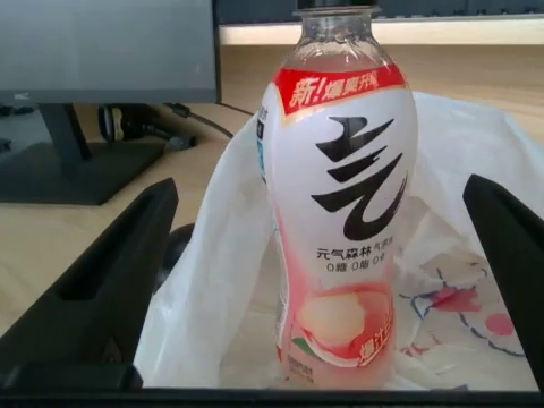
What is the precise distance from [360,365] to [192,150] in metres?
0.47

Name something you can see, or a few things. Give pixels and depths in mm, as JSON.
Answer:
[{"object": "bottle", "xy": [340, 215], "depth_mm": 140}]

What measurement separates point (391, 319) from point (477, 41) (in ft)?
0.83

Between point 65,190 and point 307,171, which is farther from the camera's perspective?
point 65,190

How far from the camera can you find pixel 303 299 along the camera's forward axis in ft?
0.57

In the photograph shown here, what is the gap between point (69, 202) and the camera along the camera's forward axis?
0.45 metres

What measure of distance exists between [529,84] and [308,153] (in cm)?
37.2

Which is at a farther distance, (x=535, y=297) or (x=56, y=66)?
(x=56, y=66)

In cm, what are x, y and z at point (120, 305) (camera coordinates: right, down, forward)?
(-3.3, 2.2, 8.2)

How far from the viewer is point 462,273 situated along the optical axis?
0.912 ft

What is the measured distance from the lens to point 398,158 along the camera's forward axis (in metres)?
0.14

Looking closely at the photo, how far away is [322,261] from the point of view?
0.15m

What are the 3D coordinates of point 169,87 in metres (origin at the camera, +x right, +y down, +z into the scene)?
(-0.116, -0.133, 0.430)

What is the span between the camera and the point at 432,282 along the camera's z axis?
27.6 centimetres

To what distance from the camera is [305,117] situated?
0.13m

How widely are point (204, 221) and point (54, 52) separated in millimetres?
380

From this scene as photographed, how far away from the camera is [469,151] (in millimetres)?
234

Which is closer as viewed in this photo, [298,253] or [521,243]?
[521,243]
